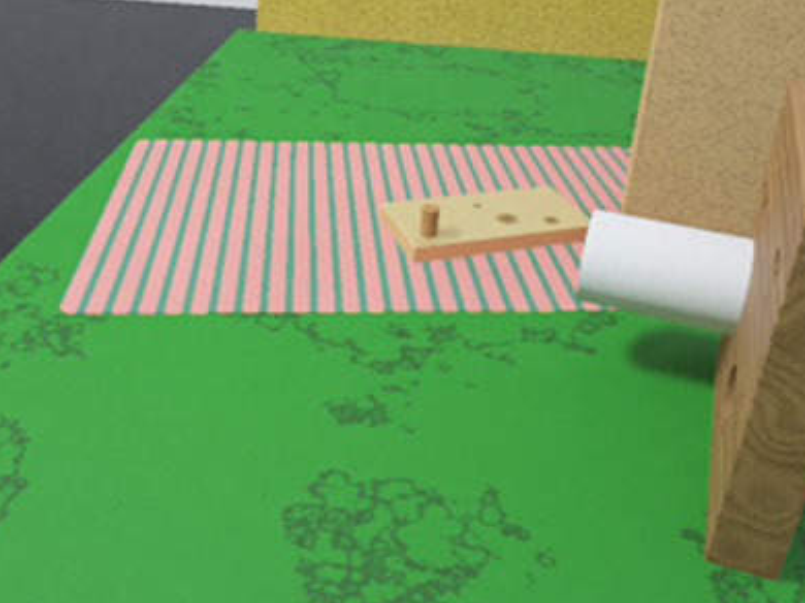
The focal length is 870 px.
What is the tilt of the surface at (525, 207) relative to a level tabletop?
1°
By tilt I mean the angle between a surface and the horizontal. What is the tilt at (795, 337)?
90°
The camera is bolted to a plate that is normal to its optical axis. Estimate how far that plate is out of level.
59°
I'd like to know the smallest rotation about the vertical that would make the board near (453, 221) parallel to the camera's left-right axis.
20°
